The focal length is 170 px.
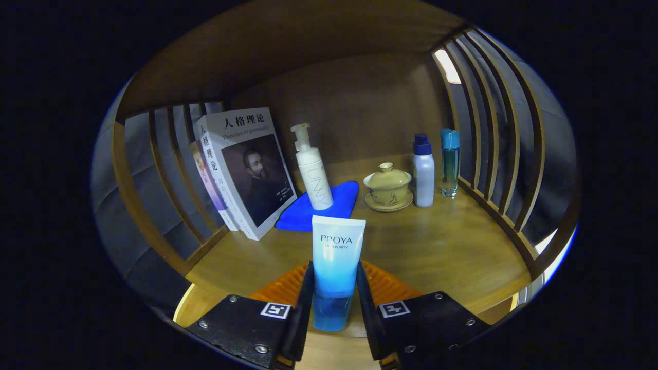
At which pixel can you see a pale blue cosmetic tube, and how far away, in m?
(334, 267), 0.118 m

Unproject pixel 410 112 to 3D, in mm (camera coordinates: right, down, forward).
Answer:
(163, -188, 285)

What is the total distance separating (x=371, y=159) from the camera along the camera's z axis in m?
0.352

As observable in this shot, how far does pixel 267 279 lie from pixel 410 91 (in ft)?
1.494

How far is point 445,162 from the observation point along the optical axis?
0.237m

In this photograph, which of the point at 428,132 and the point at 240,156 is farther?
the point at 428,132

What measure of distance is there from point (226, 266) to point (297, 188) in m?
0.266

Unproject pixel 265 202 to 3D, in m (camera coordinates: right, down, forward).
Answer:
(-0.129, 0.025, 0.307)

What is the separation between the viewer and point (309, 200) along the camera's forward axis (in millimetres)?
304

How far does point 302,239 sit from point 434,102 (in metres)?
0.403

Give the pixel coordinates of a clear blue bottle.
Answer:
[450, 162]

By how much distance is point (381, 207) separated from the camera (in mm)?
261

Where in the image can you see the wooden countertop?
[442,252]

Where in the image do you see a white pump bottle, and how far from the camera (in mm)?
[312,172], 290 mm

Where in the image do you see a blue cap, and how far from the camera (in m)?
(422, 148), 0.212 m

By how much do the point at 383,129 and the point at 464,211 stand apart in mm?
239

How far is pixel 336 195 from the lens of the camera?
322 mm

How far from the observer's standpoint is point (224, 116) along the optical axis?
0.712 ft

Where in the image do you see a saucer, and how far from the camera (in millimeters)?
(389, 208), 253 millimeters

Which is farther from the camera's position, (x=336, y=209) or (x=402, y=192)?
(x=336, y=209)

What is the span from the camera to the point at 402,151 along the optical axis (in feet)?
1.074

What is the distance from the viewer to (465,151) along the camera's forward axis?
0.802 feet
